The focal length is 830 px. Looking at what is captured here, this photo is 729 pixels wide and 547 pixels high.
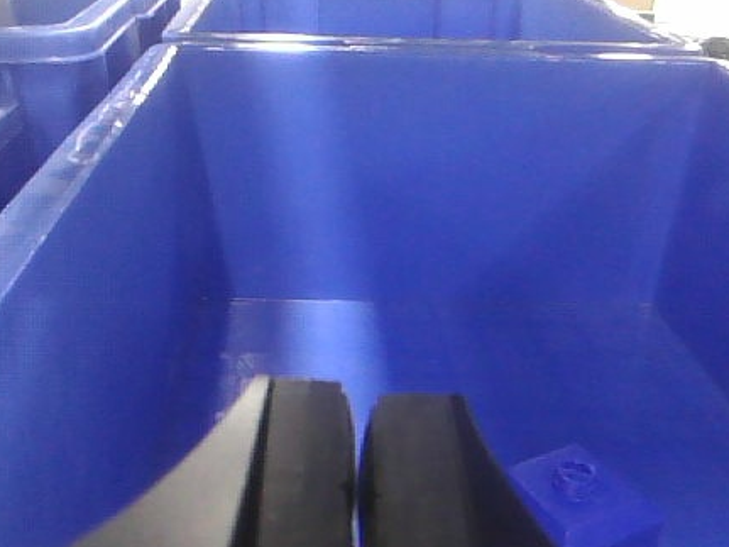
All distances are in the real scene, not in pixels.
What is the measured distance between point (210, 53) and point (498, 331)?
25.0cm

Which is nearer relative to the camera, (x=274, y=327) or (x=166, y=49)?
(x=166, y=49)

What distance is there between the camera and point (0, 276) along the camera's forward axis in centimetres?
21.6

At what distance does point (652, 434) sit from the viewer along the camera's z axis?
1.478 ft

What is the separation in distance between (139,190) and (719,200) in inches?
13.20

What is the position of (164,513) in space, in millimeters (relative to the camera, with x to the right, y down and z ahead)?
(-20, 24, 84)

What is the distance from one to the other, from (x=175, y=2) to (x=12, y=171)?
288 millimetres

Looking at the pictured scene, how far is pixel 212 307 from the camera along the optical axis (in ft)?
1.80

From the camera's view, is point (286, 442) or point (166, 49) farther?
point (166, 49)

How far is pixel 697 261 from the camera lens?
0.52 m

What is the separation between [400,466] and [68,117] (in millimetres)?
360

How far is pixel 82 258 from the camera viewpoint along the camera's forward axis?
279 millimetres

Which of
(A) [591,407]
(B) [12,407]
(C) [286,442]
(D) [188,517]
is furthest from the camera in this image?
(A) [591,407]

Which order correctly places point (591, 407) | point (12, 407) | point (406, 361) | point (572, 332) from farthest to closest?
1. point (572, 332)
2. point (406, 361)
3. point (591, 407)
4. point (12, 407)

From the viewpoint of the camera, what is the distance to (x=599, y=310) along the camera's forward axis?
22.57 inches

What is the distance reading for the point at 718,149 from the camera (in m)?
0.51

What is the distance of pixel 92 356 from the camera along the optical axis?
291mm

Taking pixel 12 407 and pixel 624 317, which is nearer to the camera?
pixel 12 407

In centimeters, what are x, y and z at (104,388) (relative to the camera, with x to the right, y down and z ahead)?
(-9.6, 4.2, 30.8)

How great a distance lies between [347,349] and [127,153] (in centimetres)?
21.1

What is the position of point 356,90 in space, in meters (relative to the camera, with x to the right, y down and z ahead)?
(-0.005, -0.113, 0.516)

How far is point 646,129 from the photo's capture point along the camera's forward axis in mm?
535

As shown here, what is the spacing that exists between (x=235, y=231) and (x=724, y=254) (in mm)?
298
